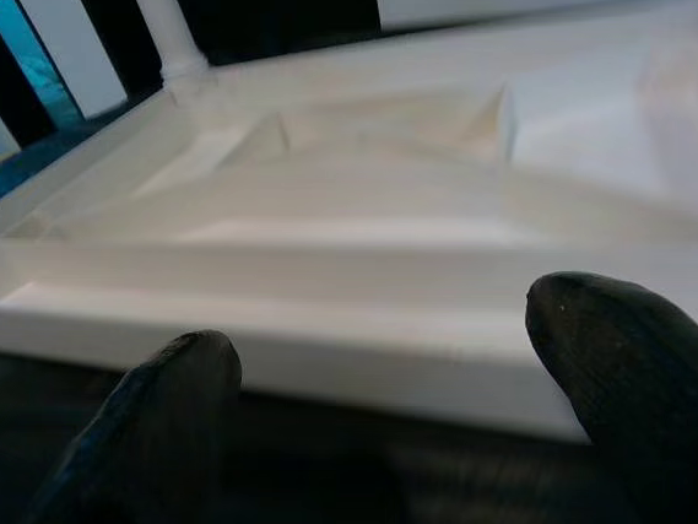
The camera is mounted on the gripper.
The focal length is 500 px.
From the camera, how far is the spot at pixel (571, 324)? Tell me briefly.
I'd estimate 8.5 cm.
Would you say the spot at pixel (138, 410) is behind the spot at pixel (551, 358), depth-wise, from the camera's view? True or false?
False.
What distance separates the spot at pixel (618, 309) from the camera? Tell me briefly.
Roughly 7.6 cm from the viewpoint.
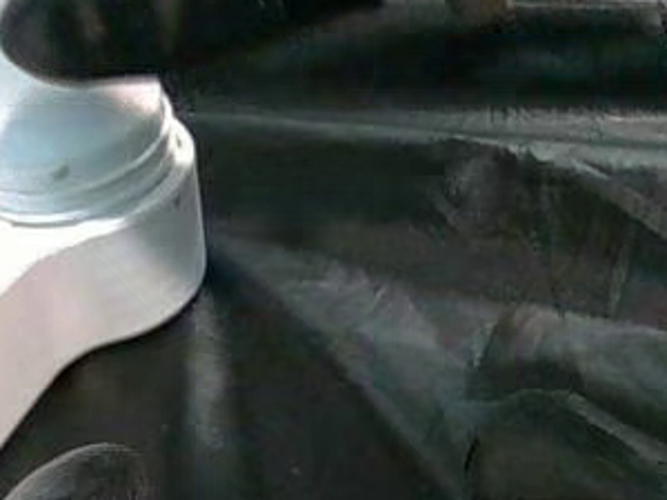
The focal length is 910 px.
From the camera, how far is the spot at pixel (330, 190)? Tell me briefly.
I'd estimate 24.3 cm.
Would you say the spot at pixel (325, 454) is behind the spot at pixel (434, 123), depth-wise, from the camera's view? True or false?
False.
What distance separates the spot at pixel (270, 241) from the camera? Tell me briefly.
Roughly 23.0 cm from the viewpoint.
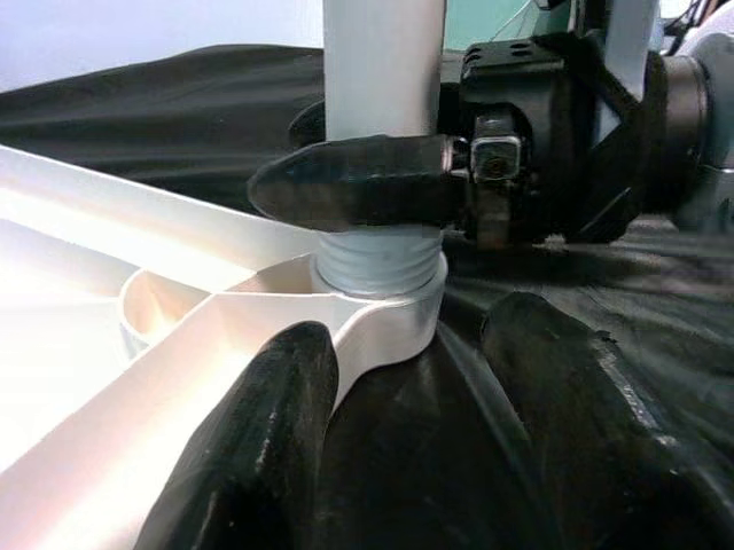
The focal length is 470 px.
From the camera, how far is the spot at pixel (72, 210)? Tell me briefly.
I'd estimate 23.5 cm.
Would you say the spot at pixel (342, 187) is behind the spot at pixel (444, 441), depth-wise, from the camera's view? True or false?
False.
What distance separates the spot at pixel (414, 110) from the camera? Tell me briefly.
Roughly 12.8 cm from the viewpoint.
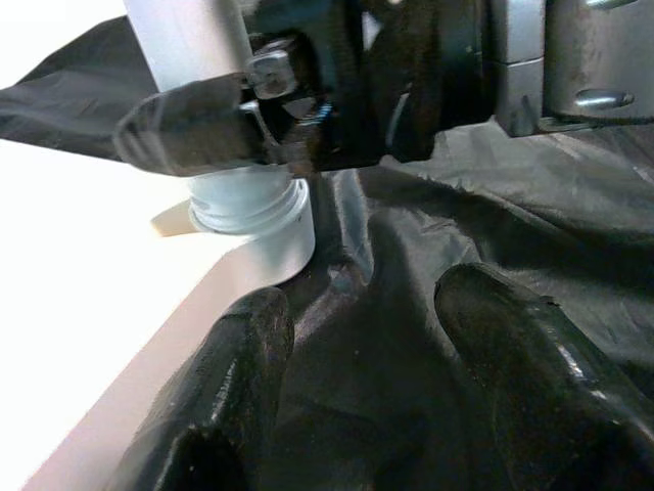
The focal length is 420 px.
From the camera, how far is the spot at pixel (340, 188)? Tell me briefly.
I'd estimate 22.8 cm.
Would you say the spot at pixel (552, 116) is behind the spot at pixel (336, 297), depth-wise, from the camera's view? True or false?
False.
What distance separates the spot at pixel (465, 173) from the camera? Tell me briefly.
Roughly 22.6 cm from the viewpoint.
